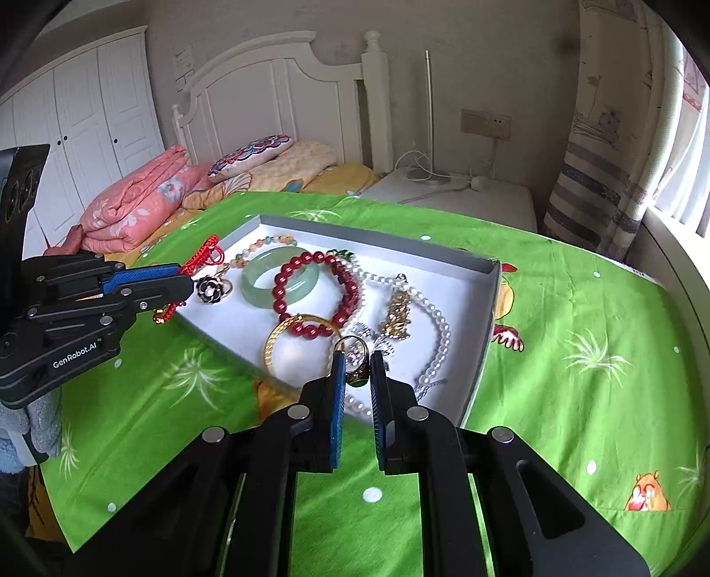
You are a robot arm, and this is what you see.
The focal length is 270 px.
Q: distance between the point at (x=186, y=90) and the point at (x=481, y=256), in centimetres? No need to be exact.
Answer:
192cm.
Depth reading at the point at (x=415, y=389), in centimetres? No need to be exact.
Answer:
17cm.
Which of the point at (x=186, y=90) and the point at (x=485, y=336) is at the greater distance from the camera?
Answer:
The point at (x=186, y=90).
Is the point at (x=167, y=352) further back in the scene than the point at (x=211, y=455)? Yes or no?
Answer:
Yes.
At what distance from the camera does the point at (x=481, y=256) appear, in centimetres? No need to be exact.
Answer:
22cm.
